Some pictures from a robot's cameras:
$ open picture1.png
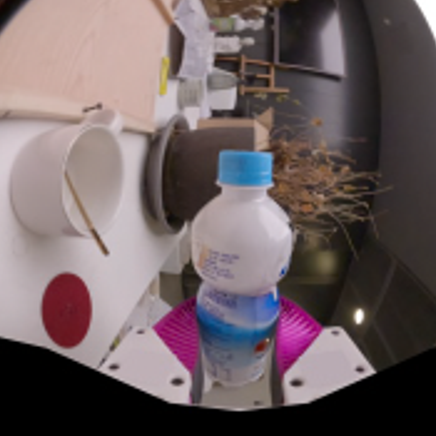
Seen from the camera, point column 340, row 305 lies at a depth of 10.2 feet.
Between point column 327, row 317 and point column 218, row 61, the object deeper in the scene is point column 327, row 317.
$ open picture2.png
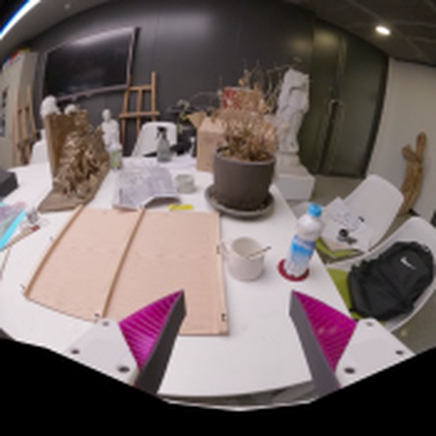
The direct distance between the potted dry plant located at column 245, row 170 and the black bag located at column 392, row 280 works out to 2.6 feet.
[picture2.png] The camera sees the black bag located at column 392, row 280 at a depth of 2.2 feet.
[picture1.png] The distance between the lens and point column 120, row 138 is 0.9 feet.
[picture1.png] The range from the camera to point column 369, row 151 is 7.3 feet.
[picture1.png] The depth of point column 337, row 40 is 5.4 feet.
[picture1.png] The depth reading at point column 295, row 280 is 10.4 feet.
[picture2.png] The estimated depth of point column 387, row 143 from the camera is 9.1 feet.
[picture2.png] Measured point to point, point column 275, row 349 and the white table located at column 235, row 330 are 0.3 feet apart.
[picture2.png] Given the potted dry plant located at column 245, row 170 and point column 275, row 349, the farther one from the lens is the potted dry plant located at column 245, row 170.
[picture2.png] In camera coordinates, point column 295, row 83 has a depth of 6.3 feet.
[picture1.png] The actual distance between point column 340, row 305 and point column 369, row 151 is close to 8.4 feet.
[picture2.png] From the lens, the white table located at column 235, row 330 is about 1.4 feet away.
